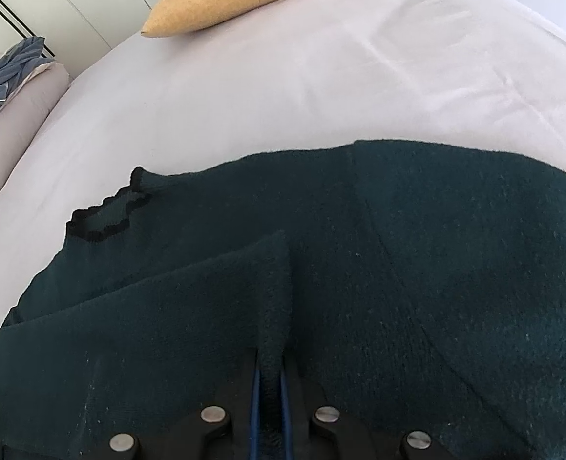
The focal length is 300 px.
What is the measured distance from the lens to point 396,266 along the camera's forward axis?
0.118 metres

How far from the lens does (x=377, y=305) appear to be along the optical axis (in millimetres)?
114

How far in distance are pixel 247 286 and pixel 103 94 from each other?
608 mm

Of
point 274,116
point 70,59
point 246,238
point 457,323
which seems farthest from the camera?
point 70,59

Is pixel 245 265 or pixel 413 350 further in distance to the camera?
pixel 245 265

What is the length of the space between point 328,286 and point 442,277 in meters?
0.049

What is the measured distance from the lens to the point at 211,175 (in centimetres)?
19.7

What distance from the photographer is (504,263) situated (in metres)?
0.102

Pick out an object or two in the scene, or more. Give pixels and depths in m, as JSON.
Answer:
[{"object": "dark green sweater", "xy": [462, 282], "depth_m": 0.105}, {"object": "pale bed sheet", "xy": [315, 62], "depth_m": 0.254}]

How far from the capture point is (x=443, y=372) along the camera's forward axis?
9.0 centimetres

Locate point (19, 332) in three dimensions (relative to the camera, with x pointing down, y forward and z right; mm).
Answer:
(81, 181, -238)

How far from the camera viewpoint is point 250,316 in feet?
0.420

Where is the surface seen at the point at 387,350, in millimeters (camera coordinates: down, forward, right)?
(44, 102, 40)

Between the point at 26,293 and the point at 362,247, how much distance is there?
1.093 feet

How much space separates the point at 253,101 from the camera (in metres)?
0.251

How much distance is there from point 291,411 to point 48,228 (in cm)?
38.9

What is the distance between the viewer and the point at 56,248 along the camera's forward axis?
26.8 cm

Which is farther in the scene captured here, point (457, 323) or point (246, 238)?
point (246, 238)
